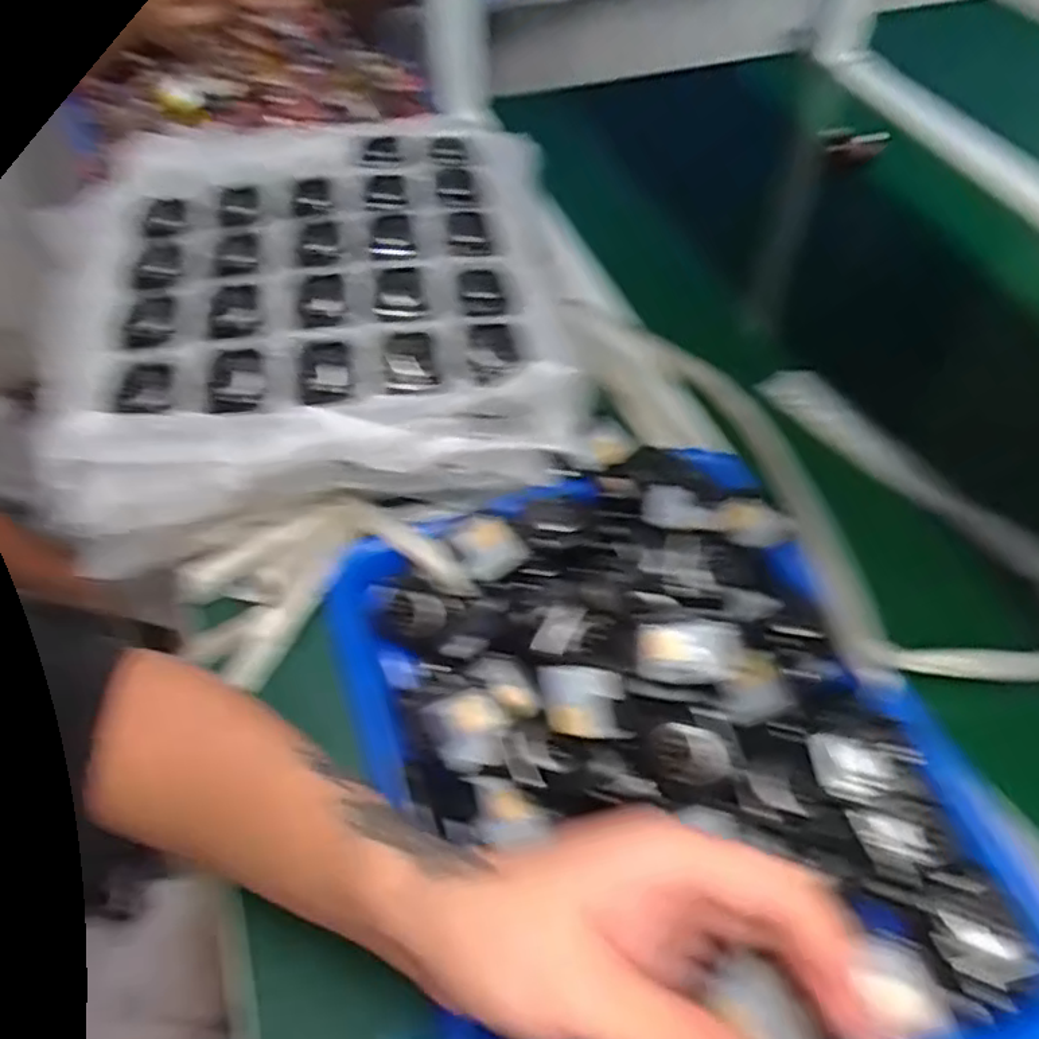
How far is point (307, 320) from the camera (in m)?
0.527
